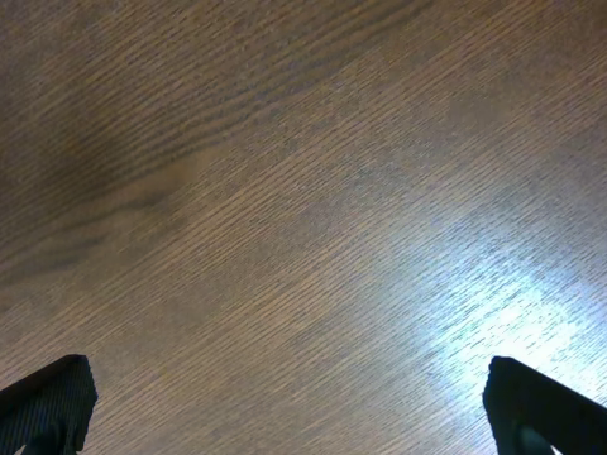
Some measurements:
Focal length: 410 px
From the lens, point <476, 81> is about 0.214 meters away.
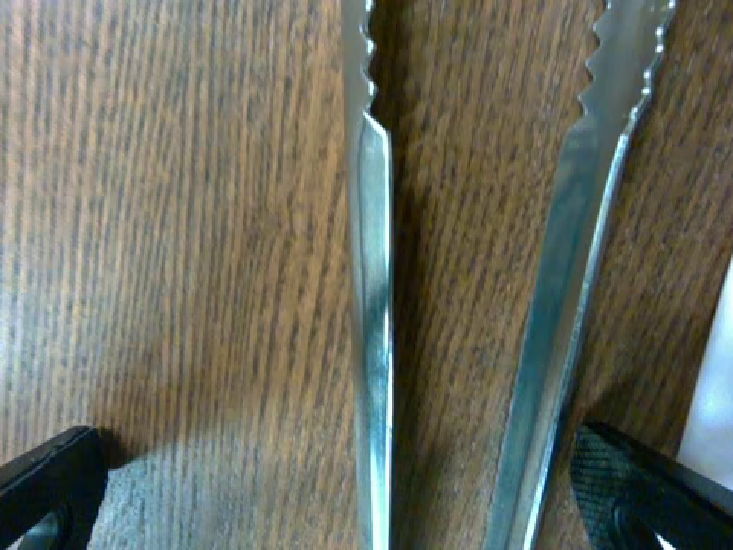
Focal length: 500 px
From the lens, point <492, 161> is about 0.082 meters away.
